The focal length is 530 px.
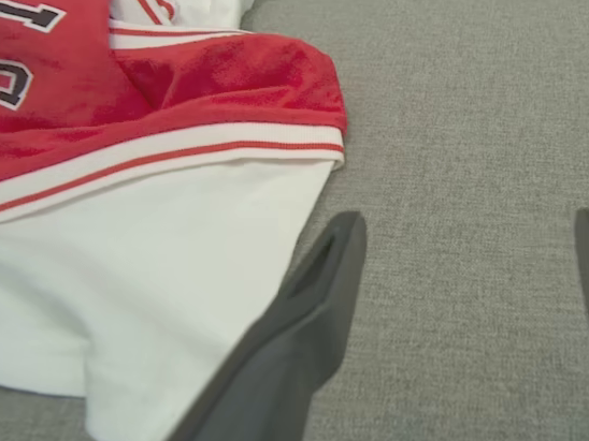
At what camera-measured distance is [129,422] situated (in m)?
0.17

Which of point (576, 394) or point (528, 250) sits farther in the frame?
point (528, 250)

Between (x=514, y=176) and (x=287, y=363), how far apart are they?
0.474 feet

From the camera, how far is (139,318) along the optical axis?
0.18 m

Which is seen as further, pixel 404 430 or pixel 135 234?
pixel 135 234

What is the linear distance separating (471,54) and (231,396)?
0.755 feet

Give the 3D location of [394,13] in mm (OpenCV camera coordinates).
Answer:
(56, -122, 301)

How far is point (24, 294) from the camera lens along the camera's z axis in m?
0.20

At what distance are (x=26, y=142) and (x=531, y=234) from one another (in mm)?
199

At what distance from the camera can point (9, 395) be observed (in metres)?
0.19

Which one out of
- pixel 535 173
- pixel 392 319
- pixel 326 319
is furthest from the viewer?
pixel 535 173

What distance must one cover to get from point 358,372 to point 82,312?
0.09 m

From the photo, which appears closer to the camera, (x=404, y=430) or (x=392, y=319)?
(x=404, y=430)

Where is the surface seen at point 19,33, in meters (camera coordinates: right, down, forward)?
(-0.110, -0.077, 0.247)

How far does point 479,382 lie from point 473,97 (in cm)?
13.4

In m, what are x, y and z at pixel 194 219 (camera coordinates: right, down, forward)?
(-0.034, -0.001, 0.204)

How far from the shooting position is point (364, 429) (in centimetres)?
14.8

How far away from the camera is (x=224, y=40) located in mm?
230

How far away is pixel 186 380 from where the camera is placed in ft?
0.55

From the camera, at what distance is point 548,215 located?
173 millimetres

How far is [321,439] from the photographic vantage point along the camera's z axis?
0.495 ft

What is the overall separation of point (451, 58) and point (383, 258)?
0.421ft

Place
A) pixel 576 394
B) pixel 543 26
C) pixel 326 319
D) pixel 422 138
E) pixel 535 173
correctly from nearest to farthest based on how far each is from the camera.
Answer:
pixel 326 319
pixel 576 394
pixel 535 173
pixel 422 138
pixel 543 26
